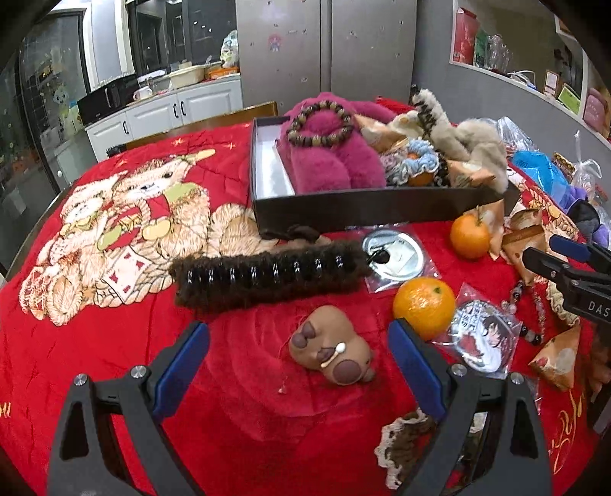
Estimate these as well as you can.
| direct distance the spot at pixel 284,329–the spot at pixel 447,270 (inches) | 5.1 |
| the spot at pixel 316,315 ↔ the spot at pixel 416,238 distance (inches) | 4.7 |
| the spot at pixel 167,229 z distance from camera (inches) | 7.5 |
| depth of the spot at pixel 447,270 (inches) | 6.2 |
| the spot at pixel 220,111 camera range (inches) | 50.3 |
| estimated depth of the spot at pixel 416,238 (inches) | 7.0 |
| the spot at pixel 284,329 vs the spot at pixel 316,315 depth delta (inches) | 0.9 |
